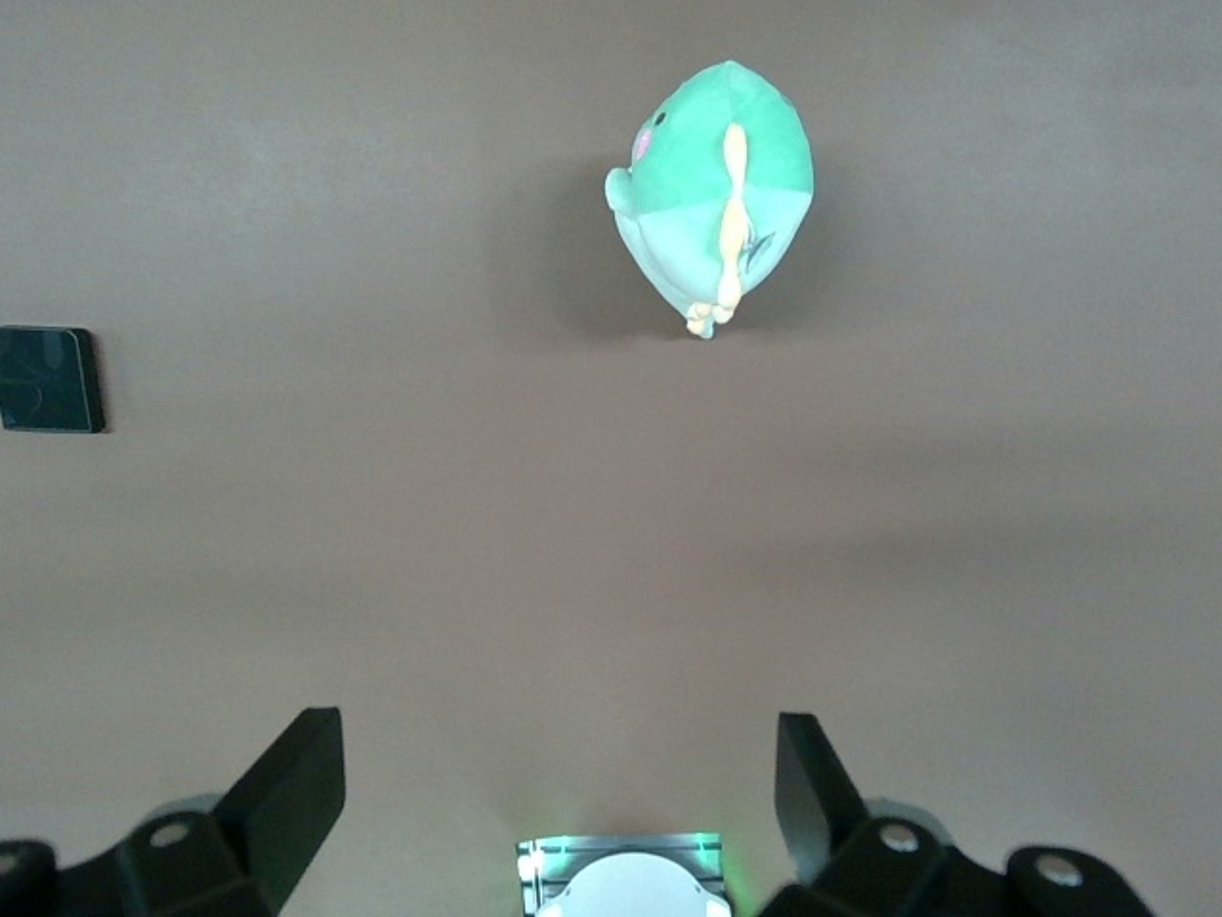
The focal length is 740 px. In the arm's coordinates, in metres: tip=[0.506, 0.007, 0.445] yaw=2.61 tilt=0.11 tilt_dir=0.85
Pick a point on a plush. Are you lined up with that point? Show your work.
Plush: pixel (711, 201)
Where the gripper would land: (608, 412)
Offset right in the picture ≈ 0.060 m
Offset up in the picture ≈ 0.142 m
Picture right, in the arm's axes = (cos(yaw), sin(yaw)) = (cos(2.61), sin(2.61)) = (-0.862, 0.507)
Picture up, in the arm's axes = (-sin(yaw), cos(yaw)) = (-0.507, -0.862)
Move = offset right × picture right + offset up × picture up = 0.060 × (-0.862, 0.507) + 0.142 × (-0.507, -0.862) = (-0.124, -0.092) m
Goal = tip + move = (0.506, 0.007) + (-0.124, -0.092) = (0.382, -0.085) m
Distance to move = √((-0.124)² + (-0.092)²) = 0.154 m
Lined up (within 0.02 m)? 0.154 ≥ 0.02, so no
